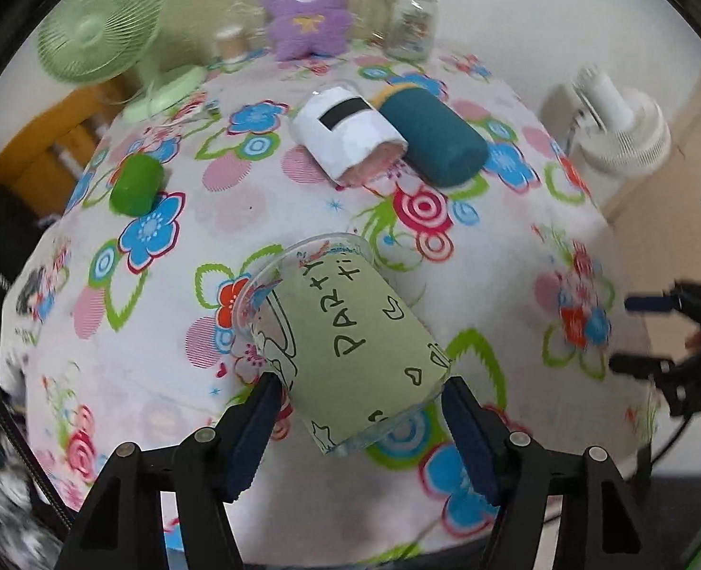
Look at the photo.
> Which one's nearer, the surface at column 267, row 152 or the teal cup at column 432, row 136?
the teal cup at column 432, row 136
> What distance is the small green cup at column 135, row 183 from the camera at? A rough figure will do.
21 centimetres
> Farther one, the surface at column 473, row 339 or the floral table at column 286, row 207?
the floral table at column 286, row 207
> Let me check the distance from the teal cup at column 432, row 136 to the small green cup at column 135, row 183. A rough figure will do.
27 centimetres
